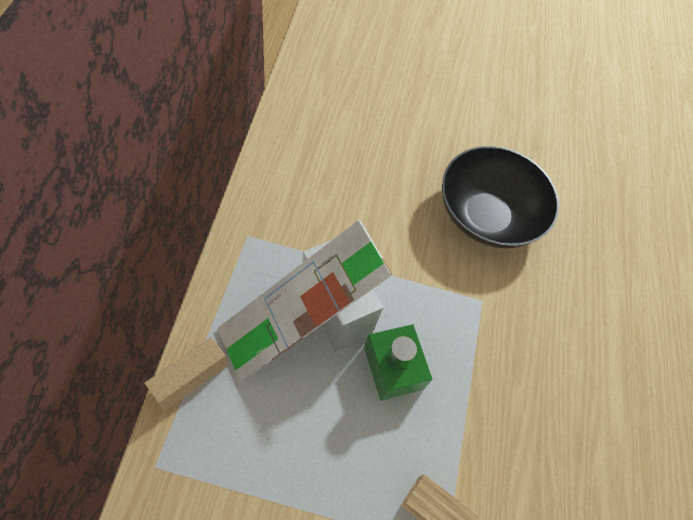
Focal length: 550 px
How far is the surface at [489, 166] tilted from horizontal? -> 52°.
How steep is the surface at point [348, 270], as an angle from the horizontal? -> 38°.
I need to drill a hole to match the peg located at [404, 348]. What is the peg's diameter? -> 2.8 cm.
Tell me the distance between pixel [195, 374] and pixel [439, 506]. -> 30.0 cm.
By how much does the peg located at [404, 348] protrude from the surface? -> 3.7 cm.
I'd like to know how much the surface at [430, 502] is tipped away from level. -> 0°.
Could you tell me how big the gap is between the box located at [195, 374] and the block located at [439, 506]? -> 25.3 cm.
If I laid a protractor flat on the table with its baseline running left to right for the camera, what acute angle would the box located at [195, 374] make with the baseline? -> 40°.
